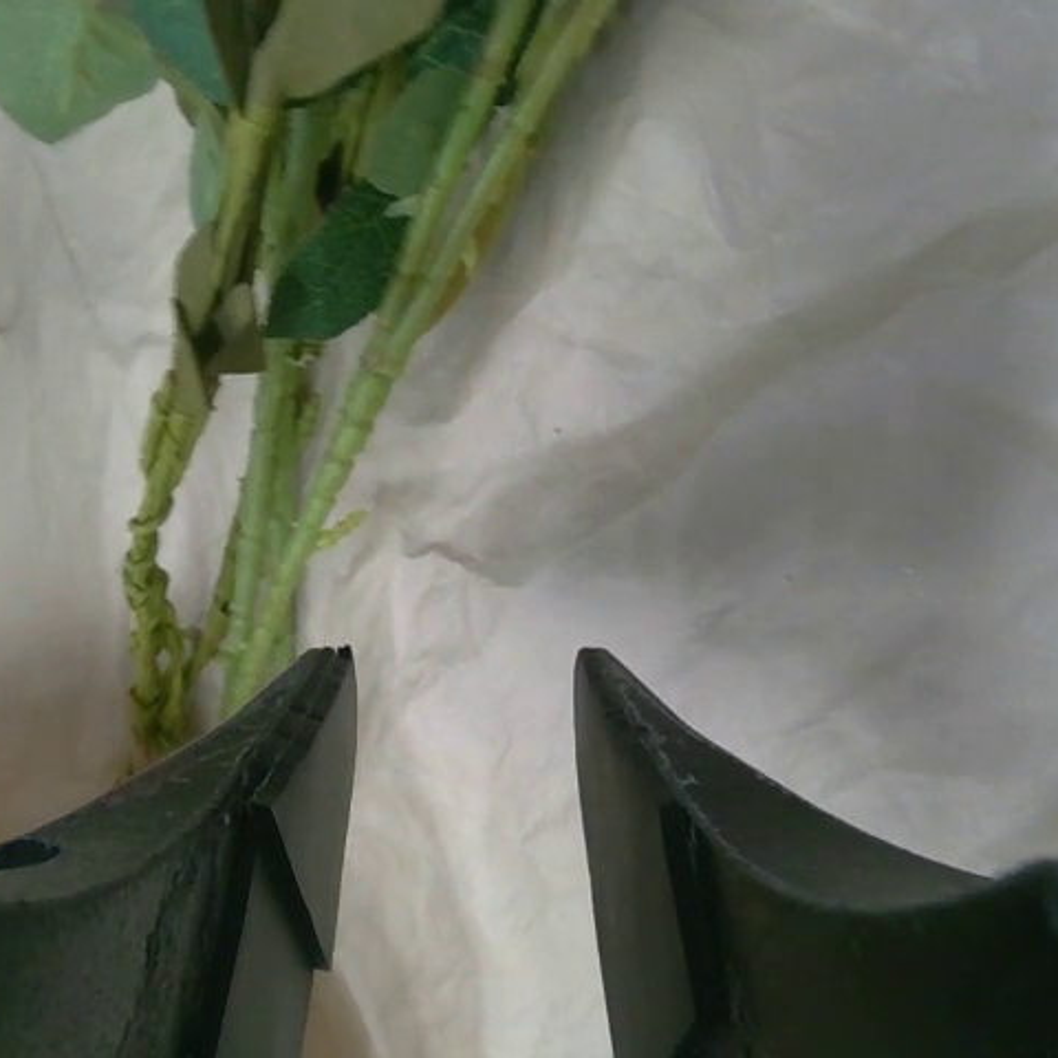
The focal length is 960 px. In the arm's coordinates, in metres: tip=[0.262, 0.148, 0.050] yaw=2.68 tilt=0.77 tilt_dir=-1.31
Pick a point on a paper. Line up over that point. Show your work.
Paper: at (900, 424)
Spot straight below the gripper: (562, 596)
Error right in the image ~ 0.054 m
Error up in the image ~ 0.039 m
Image right, in the arm's axes = (cos(yaw), sin(yaw)) = (cos(2.68), sin(2.68)) = (-0.895, 0.445)
Image up, in the arm's axes = (-sin(yaw), cos(yaw)) = (-0.445, -0.895)
Move = error right * image right + error up * image up = 0.054 * (-0.895, 0.445) + 0.039 * (-0.445, -0.895) = (-0.066, -0.011) m
Goal = tip + move = (0.262, 0.148) + (-0.066, -0.011) = (0.196, 0.137) m
Length of the move = sqrt((-0.066)**2 + (-0.011)**2) = 0.067 m
Lined up before the move (within 0.02 m)? 0.067 >= 0.02, so no
